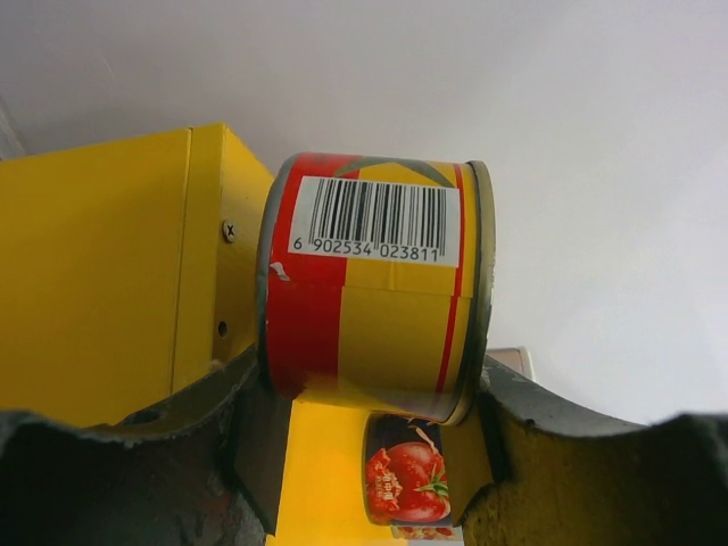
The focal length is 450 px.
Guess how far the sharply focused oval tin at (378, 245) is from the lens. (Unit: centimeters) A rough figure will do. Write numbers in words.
Ten centimetres
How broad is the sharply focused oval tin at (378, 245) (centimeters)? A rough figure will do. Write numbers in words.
Five centimetres
